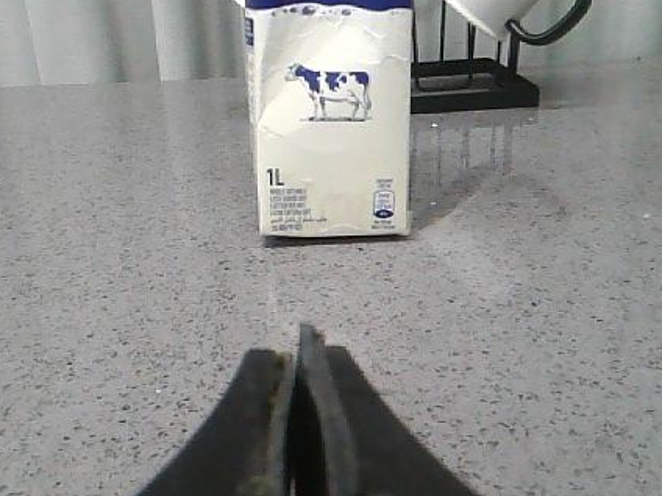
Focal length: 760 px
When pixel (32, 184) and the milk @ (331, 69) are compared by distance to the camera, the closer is the milk @ (331, 69).
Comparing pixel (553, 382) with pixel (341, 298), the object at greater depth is pixel (341, 298).
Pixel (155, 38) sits 0.751 meters from the camera.
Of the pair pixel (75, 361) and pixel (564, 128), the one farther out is pixel (564, 128).
